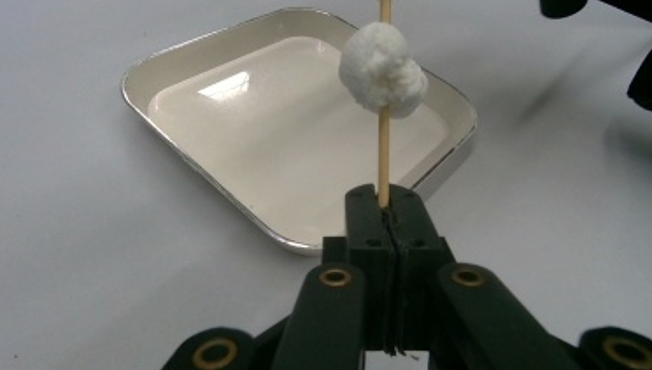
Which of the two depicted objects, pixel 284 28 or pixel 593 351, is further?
pixel 284 28

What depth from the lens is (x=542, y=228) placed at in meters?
0.190

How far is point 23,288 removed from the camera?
0.449 ft

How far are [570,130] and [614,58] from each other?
0.472 ft

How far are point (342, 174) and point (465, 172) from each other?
2.78 inches

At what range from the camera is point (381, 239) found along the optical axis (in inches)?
3.27

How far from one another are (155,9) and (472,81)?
22.7cm

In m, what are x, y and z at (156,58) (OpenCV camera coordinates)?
(-0.089, -0.066, 0.203)

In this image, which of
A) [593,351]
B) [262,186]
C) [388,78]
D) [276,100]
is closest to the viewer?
[593,351]

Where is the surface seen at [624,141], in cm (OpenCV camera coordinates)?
(20.4, -3.0, 25.1)

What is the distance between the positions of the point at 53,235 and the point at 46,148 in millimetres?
50

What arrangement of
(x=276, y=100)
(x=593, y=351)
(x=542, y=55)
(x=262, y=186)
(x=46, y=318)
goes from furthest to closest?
(x=542, y=55) > (x=276, y=100) > (x=262, y=186) > (x=46, y=318) > (x=593, y=351)

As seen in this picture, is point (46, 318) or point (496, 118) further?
point (496, 118)

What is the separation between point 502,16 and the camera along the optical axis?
350mm

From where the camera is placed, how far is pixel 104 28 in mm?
244

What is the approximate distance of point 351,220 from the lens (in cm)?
9.1

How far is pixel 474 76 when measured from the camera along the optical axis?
0.902ft

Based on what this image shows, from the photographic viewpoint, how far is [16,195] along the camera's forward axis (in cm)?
16.0

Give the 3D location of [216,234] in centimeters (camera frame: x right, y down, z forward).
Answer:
(-4.6, 2.1, 16.2)

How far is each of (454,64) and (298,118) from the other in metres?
0.141

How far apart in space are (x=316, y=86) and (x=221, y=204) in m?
0.102

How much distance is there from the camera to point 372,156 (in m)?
0.203
